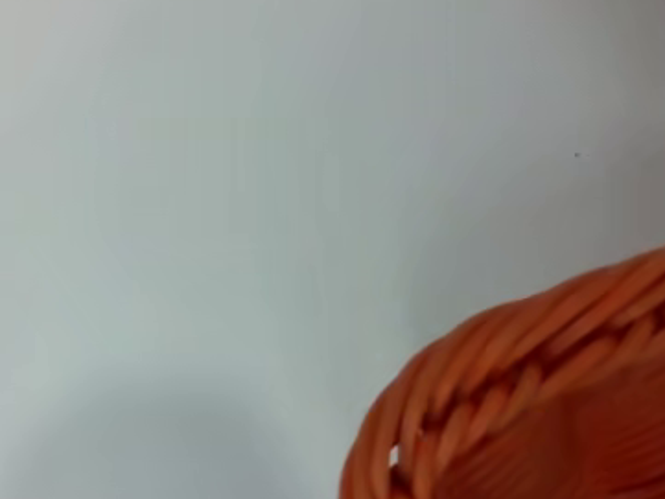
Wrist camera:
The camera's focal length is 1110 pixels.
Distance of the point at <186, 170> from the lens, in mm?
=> 270
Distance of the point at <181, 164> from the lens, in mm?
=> 270
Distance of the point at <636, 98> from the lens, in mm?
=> 260
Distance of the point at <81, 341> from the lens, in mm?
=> 264
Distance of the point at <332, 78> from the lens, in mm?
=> 270
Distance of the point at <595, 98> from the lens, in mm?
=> 261
